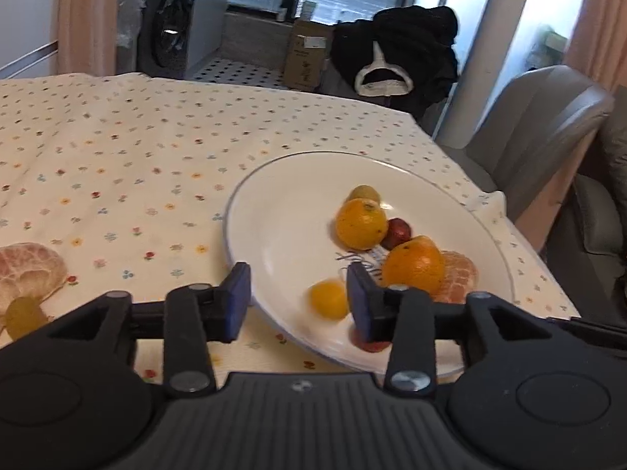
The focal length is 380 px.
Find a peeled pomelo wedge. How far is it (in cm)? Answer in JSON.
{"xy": [8, 289], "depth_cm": 16.4}
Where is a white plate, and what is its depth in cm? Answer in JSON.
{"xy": [284, 208], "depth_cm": 27.8}
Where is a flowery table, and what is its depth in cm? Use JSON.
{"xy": [102, 158], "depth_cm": 30.3}
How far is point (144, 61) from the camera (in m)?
1.55
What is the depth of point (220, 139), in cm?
37.2
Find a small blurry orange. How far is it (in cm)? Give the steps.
Location: (328, 299)
Opposite edges: (324, 280), (331, 320)
Size in pixels = √((331 - 324)² + (320 - 280)²) = 41 px
True size ≈ 2.5 cm
Depth = focal length · true size / size in pixels = 380 · 2.5 / 41 = 23.2 cm
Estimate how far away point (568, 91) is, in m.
0.86
